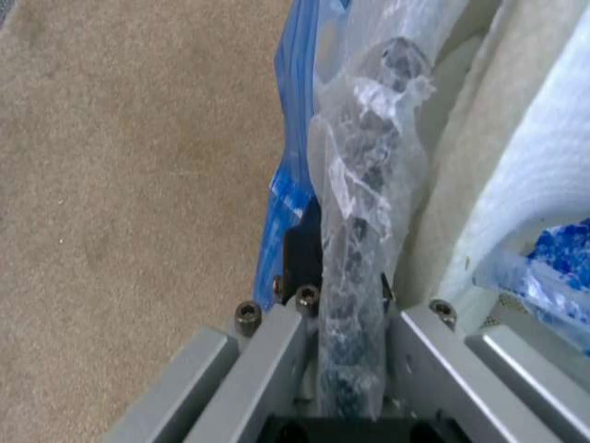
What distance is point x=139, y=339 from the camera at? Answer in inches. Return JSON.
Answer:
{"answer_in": 14.5}
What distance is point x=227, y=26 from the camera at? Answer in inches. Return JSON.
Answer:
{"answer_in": 16.7}
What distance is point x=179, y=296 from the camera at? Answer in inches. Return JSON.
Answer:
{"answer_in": 15.0}
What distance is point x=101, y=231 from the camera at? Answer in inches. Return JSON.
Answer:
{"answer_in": 14.8}
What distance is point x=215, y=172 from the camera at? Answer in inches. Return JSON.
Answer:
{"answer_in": 15.9}
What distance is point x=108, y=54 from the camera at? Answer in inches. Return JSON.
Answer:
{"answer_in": 15.7}
